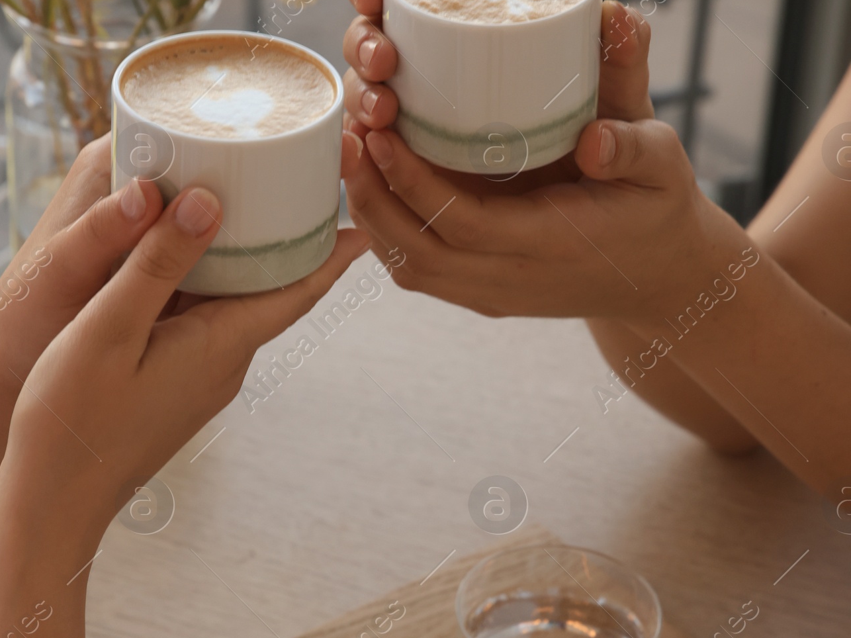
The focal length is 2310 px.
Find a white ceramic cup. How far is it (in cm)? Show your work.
Position in the image: (242, 178)
Edges: (121, 64), (321, 261)
Span in the image = √((321 − 121)² + (261 − 64)²) = 281 px
Actual span ≈ 10.0 cm
Depth = focal length × actual span / span in the image = 2310 × 10.0 / 281 = 82.2 cm
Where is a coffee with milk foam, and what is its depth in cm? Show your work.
Position in the image: (229, 89)
Edges: (123, 86), (334, 91)
Span in the image = √((334 − 123)² + (91 − 86)²) = 211 px
Actual span ≈ 7.8 cm
Depth = focal length × actual span / span in the image = 2310 × 7.8 / 211 = 85.4 cm
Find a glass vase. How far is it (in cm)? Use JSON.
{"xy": [62, 105], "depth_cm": 112.7}
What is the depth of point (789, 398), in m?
1.055
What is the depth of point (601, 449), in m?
1.171
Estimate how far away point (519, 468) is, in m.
1.151
